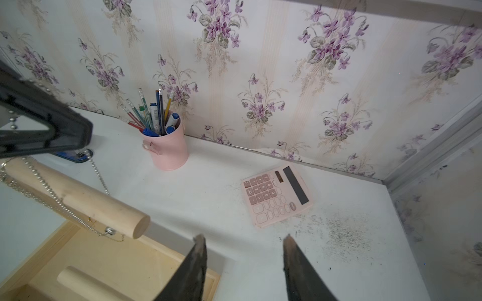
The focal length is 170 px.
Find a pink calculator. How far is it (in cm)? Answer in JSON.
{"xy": [275, 190], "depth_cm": 41.3}
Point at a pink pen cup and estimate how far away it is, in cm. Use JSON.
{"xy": [166, 147], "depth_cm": 38.5}
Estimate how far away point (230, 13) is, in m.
0.329
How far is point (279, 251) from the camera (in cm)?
34.9
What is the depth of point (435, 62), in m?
0.312
